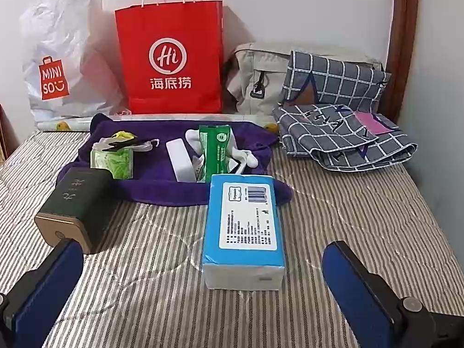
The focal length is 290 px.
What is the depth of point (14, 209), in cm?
43.8
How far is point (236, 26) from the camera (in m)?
0.66
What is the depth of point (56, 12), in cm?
52.6
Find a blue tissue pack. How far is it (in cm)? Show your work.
Location: (244, 224)
Opposite edges: (204, 230), (281, 233)
Size in the image = √((281 − 204)² + (233 − 230)²) = 77 px
True size ≈ 9.0 cm
Distance = focal length × true size / size in the image = 290 × 9.0 / 77 = 33.9 cm
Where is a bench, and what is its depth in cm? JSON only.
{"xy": [358, 215], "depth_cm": 40.6}
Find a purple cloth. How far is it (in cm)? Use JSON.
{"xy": [161, 187], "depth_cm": 43.3}
